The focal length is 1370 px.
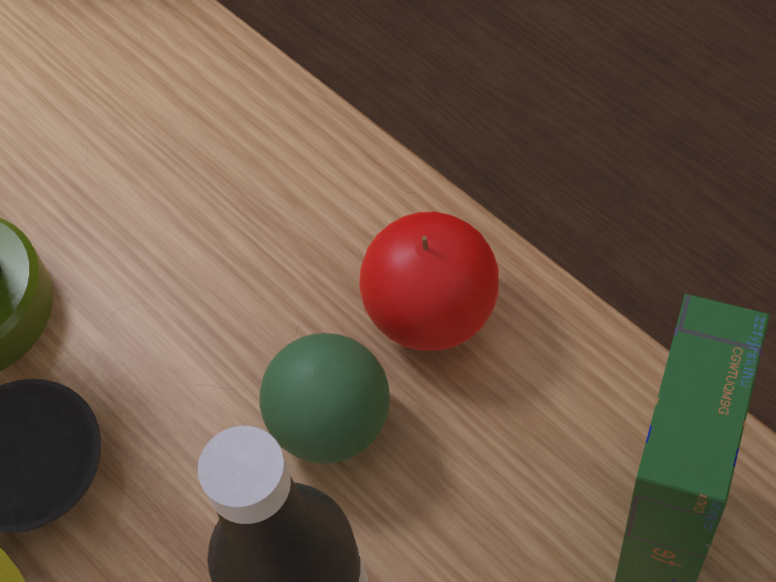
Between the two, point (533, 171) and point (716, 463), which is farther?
point (533, 171)

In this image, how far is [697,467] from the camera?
0.518m

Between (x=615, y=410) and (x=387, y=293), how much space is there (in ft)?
0.448

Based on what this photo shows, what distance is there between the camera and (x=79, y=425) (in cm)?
72.9

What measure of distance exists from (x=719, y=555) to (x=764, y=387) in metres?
0.745

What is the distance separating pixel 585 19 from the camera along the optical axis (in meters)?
1.638

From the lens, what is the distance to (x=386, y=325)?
70.9 centimetres

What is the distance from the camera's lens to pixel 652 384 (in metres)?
0.725

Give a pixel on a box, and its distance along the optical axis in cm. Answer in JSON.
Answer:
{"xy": [692, 441], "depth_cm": 52.3}

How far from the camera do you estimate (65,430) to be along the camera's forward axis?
73.4cm

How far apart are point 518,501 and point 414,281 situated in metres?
0.124

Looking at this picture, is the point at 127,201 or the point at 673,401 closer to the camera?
the point at 673,401

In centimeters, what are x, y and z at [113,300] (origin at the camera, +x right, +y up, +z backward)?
(-15.6, -0.5, -77.8)

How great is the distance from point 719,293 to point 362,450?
33.05 inches

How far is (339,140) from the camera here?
2.686 ft

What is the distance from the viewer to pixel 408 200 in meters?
0.794

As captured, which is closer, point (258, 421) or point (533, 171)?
point (258, 421)

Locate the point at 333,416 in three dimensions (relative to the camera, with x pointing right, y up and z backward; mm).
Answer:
(-27, -61, -668)
